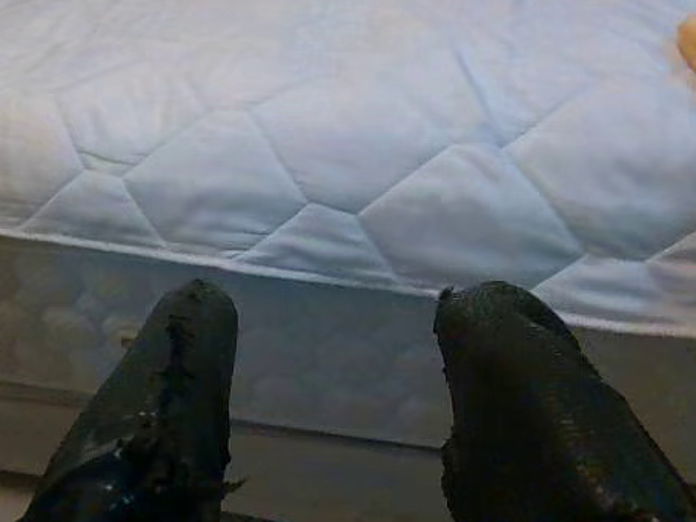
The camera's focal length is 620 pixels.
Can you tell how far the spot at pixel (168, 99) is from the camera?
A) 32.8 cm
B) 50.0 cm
B) 50.0 cm
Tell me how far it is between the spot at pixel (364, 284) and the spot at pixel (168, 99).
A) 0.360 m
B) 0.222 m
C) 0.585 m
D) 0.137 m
B) 0.222 m
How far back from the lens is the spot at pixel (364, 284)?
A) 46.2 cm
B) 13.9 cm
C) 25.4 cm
A) 46.2 cm
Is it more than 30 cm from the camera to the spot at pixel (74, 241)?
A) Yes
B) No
A) Yes
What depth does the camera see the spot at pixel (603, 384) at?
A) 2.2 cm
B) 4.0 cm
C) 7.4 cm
C) 7.4 cm
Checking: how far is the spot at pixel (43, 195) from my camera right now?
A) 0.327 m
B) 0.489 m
B) 0.489 m
